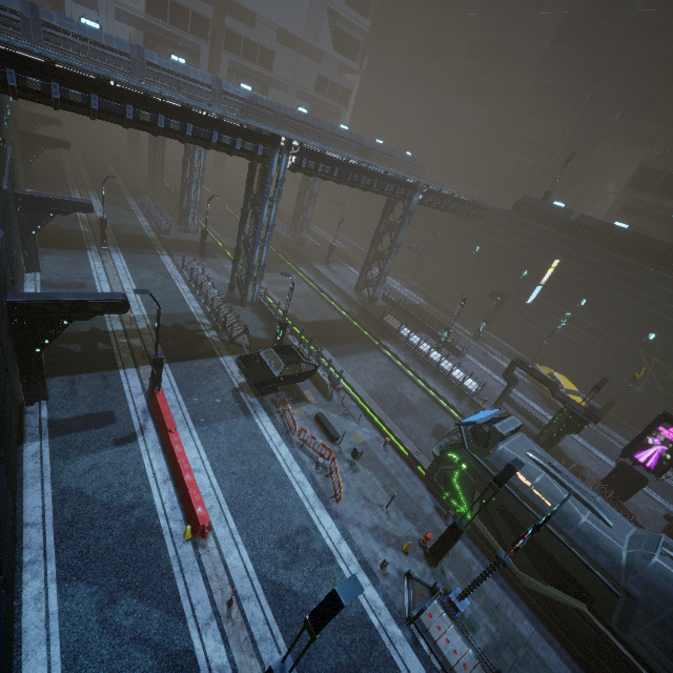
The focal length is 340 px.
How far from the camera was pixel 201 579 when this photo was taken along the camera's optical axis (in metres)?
10.7

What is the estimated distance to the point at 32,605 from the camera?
9047mm

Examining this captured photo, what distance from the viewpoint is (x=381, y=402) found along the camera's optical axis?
2308 centimetres

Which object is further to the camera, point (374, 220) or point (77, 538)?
point (374, 220)

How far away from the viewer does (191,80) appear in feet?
91.4

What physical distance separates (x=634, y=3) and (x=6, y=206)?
60.0 m

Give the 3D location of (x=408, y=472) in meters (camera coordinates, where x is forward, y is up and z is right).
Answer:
(17.06, -6.90, 3.65)

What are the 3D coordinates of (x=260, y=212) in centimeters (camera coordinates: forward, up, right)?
(2231, 819, -506)

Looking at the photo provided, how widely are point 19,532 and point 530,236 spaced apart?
4137 cm

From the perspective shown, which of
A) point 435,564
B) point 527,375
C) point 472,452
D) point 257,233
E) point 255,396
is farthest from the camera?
point 527,375

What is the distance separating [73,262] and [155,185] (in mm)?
25196

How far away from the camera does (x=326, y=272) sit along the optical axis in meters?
38.2

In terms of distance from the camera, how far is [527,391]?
2881 centimetres

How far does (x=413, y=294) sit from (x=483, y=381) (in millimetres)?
16251

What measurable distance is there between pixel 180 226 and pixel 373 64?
178 ft

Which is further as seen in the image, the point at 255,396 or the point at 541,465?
the point at 255,396

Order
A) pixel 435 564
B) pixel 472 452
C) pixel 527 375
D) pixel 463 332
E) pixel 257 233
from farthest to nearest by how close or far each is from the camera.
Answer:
pixel 463 332
pixel 527 375
pixel 257 233
pixel 472 452
pixel 435 564

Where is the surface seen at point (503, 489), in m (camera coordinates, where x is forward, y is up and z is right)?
(13.78, -6.27, 6.83)

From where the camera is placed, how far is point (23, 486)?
11312 mm

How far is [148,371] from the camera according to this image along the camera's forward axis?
17.3 m

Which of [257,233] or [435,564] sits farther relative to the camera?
[257,233]

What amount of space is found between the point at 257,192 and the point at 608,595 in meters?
27.2

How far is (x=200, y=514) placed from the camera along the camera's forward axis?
37.8 feet
